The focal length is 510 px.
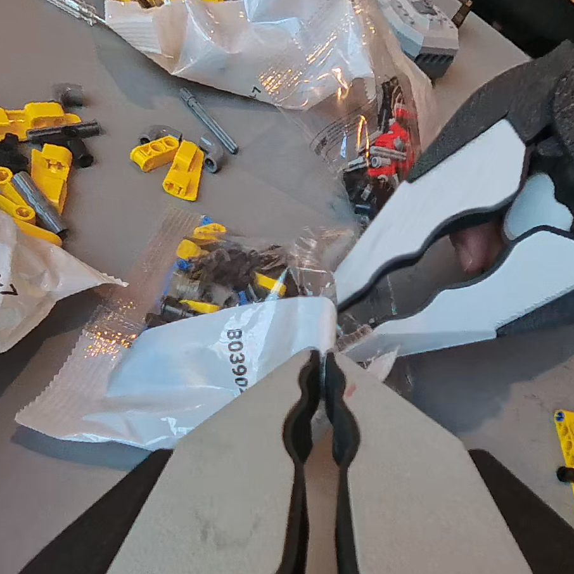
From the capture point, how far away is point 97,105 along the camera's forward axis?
273 mm

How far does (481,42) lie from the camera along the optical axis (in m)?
0.510

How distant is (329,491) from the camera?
18.1 cm

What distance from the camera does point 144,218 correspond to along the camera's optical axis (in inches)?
9.39

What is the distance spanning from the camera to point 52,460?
0.159m

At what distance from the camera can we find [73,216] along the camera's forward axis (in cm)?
22.6

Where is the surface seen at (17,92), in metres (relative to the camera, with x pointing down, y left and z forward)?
(-0.077, 0.115, 0.260)

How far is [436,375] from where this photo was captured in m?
0.237

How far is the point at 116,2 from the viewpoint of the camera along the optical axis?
28.9cm

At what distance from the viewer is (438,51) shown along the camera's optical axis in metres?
0.392
